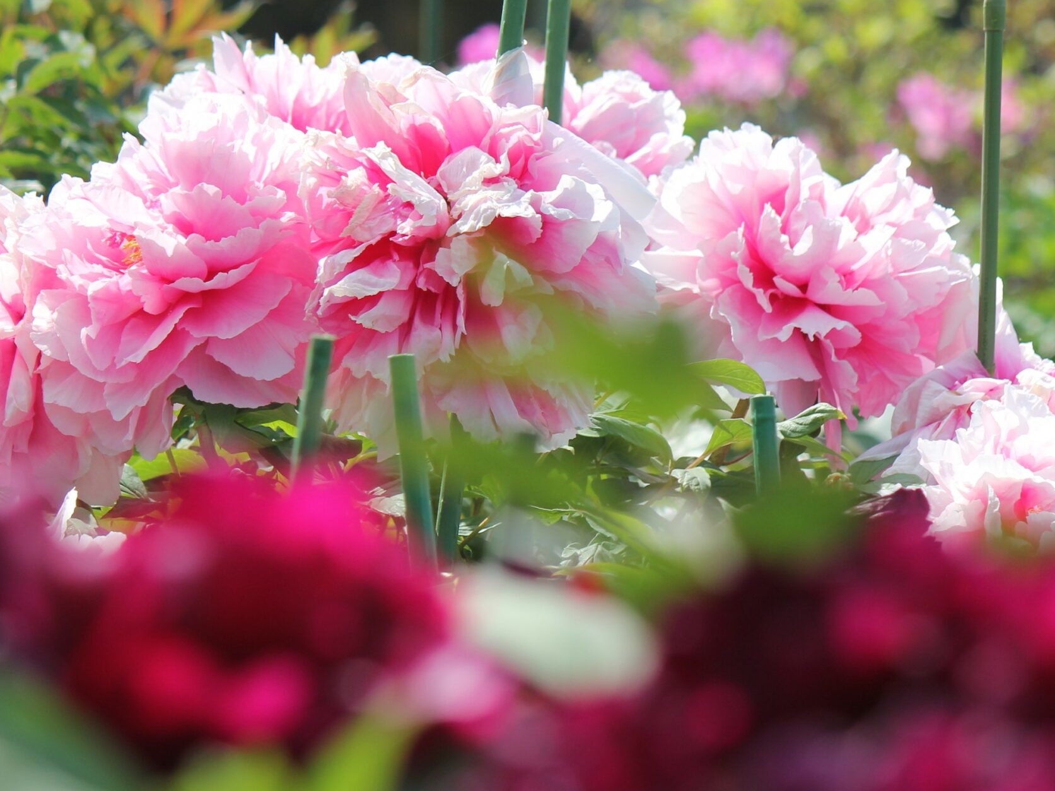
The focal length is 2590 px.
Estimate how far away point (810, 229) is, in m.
1.552
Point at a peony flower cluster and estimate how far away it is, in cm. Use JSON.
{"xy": [236, 621], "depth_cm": 87.9}
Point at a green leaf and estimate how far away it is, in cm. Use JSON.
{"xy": [557, 635], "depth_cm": 87.9}
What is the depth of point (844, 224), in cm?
156.4
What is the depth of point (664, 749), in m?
0.841
